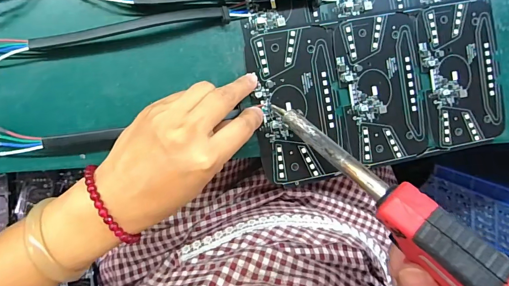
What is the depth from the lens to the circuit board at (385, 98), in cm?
28.8
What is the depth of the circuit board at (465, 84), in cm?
29.8
